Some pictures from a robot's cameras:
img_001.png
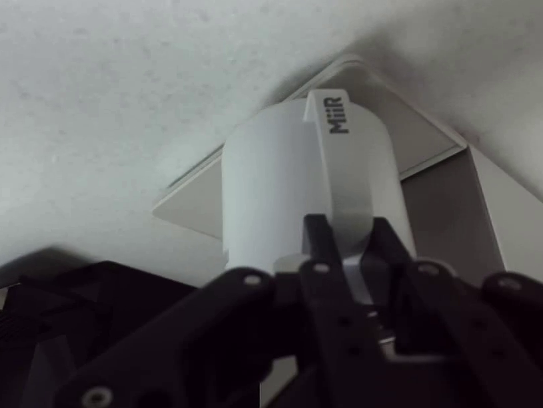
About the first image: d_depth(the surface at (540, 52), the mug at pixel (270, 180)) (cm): 4.7
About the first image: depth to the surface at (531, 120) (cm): 29.0
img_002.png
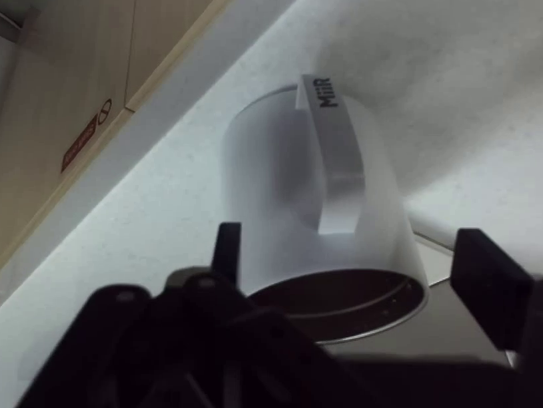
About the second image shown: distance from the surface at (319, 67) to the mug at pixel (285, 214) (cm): 7.4
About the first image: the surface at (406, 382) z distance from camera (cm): 9.0
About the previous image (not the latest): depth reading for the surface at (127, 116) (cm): 27.9
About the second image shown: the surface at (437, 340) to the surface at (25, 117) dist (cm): 63.2
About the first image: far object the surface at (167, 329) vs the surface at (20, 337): surface at (20, 337)
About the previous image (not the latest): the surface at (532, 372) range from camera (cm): 8.5
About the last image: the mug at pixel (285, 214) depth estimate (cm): 19.3
